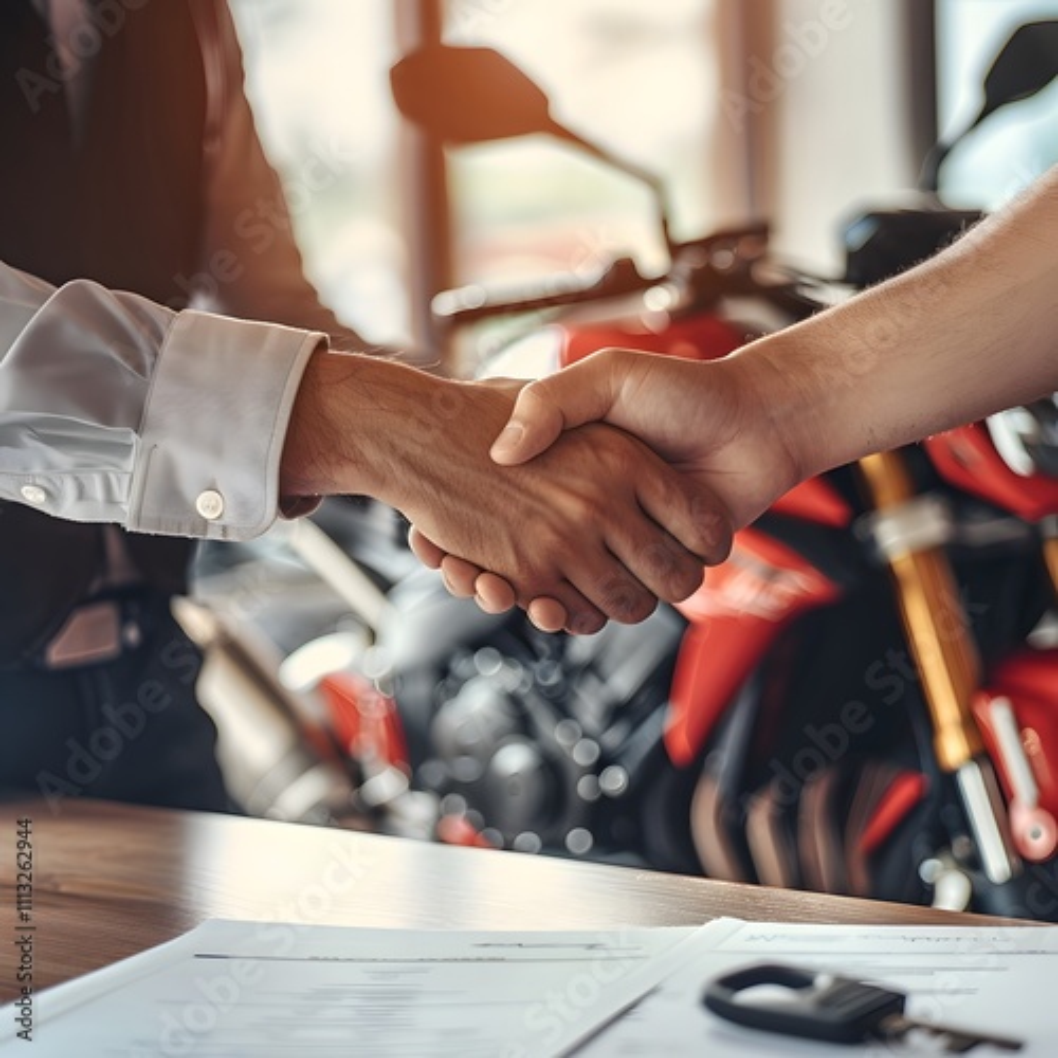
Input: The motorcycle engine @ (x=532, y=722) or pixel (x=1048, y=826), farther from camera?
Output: the motorcycle engine @ (x=532, y=722)
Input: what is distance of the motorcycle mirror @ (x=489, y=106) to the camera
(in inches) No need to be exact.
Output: 87 inches
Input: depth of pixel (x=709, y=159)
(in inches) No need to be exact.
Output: 81 inches
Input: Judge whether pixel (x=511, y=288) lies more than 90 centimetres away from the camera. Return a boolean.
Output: true
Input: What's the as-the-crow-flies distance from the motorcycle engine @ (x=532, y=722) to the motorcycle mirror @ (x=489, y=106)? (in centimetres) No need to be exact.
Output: 65 centimetres
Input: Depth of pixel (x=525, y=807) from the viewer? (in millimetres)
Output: 2151 millimetres
